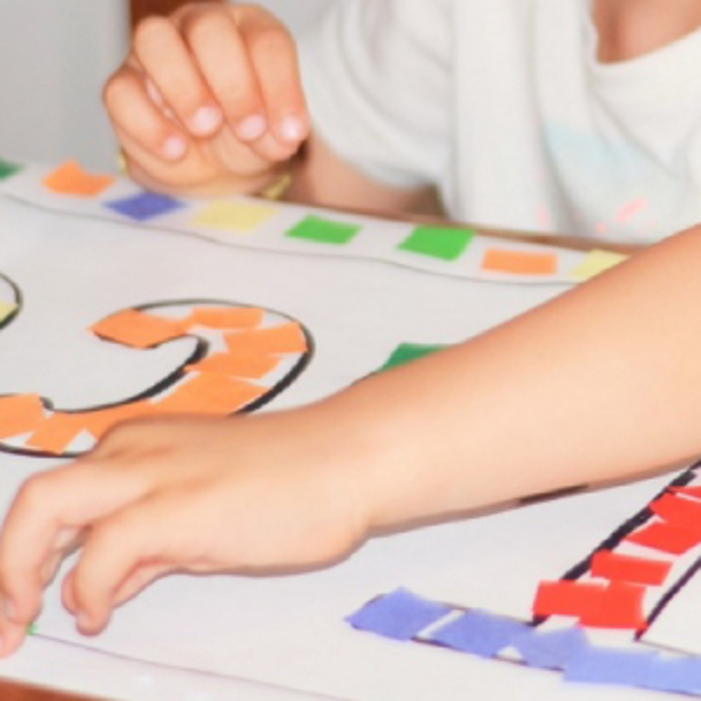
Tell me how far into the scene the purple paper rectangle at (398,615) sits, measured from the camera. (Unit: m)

0.601 m

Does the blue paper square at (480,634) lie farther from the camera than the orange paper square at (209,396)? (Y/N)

N

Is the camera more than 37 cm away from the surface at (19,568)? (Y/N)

Y

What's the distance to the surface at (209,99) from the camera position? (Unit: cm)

80.9 cm

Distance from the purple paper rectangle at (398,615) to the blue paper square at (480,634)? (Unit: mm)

17 mm

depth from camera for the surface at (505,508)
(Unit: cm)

64.0 cm

